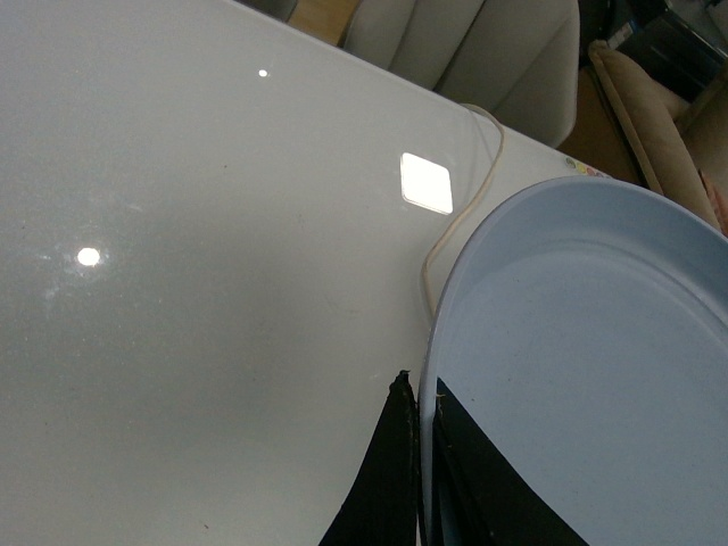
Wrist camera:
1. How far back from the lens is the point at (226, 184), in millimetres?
about 435 millimetres
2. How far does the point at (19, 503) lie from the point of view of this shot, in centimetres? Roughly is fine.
about 26 centimetres
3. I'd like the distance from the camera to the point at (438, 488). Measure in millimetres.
about 81 millimetres
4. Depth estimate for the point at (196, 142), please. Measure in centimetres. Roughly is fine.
about 44 centimetres
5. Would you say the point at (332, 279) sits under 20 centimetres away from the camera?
no
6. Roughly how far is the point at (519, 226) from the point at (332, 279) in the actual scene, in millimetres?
about 323 millimetres
